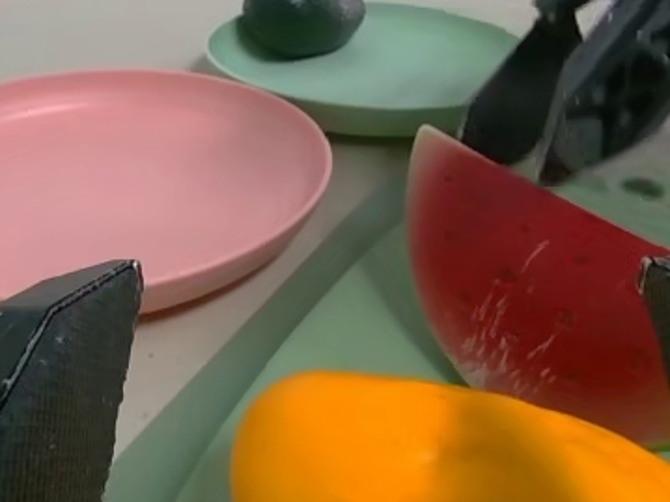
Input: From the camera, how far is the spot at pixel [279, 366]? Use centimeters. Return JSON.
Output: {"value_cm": 21.7}
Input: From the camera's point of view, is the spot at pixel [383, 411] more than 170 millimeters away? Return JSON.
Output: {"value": false}
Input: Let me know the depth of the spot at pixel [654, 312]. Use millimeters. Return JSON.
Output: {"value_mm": 99}
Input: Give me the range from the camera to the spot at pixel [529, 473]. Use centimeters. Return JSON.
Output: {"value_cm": 11.7}
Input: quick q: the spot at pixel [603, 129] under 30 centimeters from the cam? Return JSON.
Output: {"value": true}
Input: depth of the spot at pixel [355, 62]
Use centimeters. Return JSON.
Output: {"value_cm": 44.3}
